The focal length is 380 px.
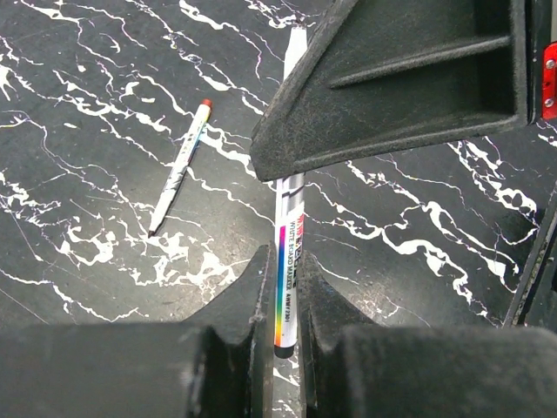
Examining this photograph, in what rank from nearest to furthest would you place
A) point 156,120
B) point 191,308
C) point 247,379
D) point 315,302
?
point 247,379
point 315,302
point 191,308
point 156,120

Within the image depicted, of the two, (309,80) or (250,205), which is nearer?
(309,80)

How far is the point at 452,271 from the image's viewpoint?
33.0 centimetres

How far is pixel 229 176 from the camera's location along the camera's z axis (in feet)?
1.090

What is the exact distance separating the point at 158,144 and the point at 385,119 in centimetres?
25.9

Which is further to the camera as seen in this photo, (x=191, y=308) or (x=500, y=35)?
(x=191, y=308)

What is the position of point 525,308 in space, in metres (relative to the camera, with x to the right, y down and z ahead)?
(0.222, 0.090, 0.327)

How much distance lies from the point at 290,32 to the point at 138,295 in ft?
0.970

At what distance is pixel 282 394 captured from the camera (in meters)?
0.281

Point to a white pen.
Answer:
(289, 253)

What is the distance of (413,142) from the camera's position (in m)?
0.113

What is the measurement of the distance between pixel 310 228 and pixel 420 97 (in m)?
0.220

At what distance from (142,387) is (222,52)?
38.4cm

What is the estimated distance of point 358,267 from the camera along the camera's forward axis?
0.320 meters

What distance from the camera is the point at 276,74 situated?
373mm

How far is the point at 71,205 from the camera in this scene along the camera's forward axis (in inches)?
12.09

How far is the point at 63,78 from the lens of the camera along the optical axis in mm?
342

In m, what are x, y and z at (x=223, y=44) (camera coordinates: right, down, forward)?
(-0.055, -0.163, 0.377)
